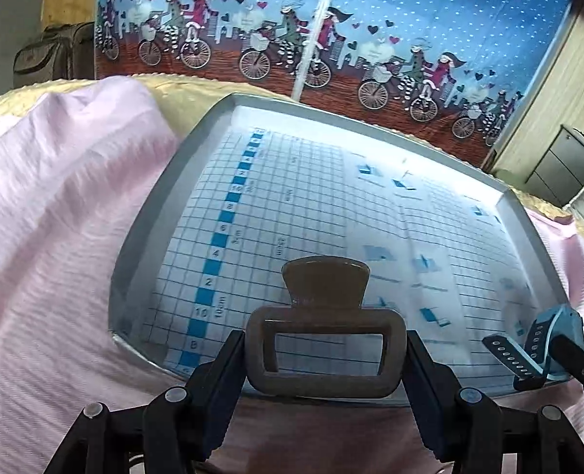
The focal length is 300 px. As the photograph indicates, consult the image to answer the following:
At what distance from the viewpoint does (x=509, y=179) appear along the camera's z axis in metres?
0.99

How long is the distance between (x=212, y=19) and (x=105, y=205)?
803 millimetres

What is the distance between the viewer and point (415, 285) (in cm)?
20.1

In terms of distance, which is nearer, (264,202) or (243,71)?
(264,202)

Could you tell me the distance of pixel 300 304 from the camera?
0.11 m

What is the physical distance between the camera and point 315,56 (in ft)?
2.45

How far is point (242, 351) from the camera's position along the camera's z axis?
0.342 feet

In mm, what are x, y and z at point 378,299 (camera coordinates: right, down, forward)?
(57, 40, 186)

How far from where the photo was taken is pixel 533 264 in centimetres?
24.5

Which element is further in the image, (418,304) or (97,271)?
(418,304)

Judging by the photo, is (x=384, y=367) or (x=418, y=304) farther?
(x=418, y=304)

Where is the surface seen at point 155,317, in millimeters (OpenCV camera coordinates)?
(-75, 42, 146)

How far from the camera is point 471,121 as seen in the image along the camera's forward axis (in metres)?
0.84

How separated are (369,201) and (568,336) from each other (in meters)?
0.20

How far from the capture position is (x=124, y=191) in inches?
6.88

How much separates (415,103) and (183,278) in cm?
90.6

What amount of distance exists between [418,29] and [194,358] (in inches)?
35.91
